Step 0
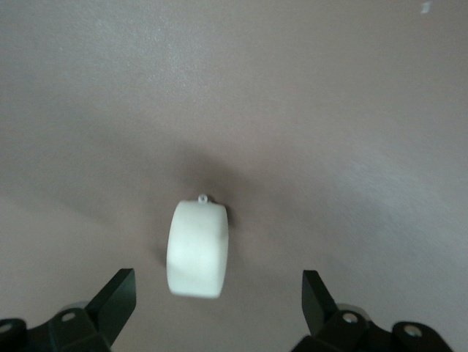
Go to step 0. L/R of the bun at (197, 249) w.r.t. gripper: left
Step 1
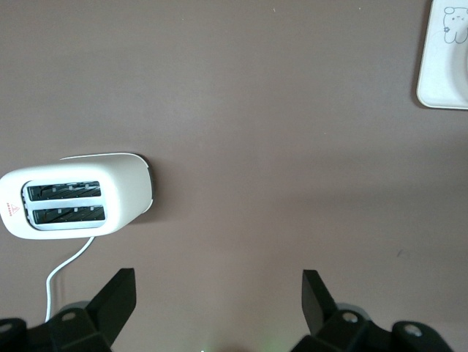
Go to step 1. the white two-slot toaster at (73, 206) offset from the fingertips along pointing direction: 12 in
